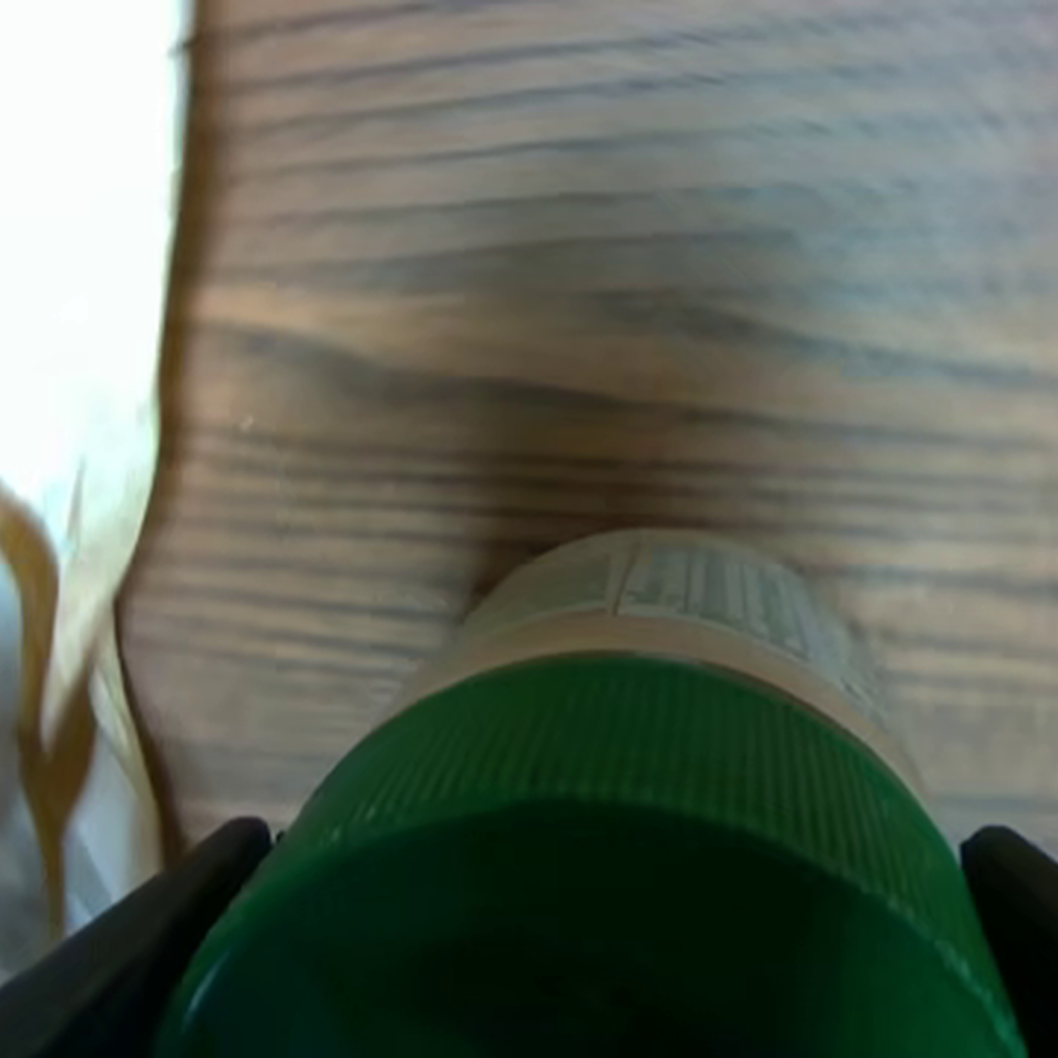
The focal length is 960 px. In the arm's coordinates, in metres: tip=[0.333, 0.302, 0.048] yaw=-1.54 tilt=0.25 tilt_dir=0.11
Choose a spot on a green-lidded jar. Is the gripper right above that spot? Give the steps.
Green-lidded jar: at (615, 856)
Going straight down, the gripper lands at: (651, 686)
Offset right in the image ≈ 0.000 m
Offset up in the image ≈ 0.020 m, ignoring height (the point only appears below the landing spot because of the viewpoint)
Image right, in the arm's axes = (cos(yaw), sin(yaw)) = (cos(-1.54), sin(-1.54)) = (0.031, -1.000)
Image up, in the arm's axes = (-sin(yaw), cos(yaw)) = (1.000, 0.031)
Move = offset right × image right + offset up × image up = 0.000 × (0.031, -1.000) + 0.020 × (1.000, 0.031) = (0.020, 0.001) m
New position = tip + move = (0.333, 0.302) + (0.020, 0.001) = (0.353, 0.303) m
Distance to move = √(0.020² + 0.001²) = 0.02002 m
Lined up (within 0.02 m)? 0.02002 ≥ 0.02, so no
